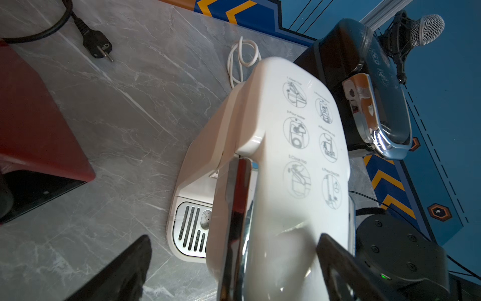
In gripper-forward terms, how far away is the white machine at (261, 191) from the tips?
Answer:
0.014 metres more.
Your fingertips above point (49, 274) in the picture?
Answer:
Yes.
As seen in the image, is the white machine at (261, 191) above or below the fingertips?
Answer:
In the image, the white machine at (261, 191) is above the fingertips.
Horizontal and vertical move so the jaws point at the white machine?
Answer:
The move is 0.015 metres right and 0.023 metres up.
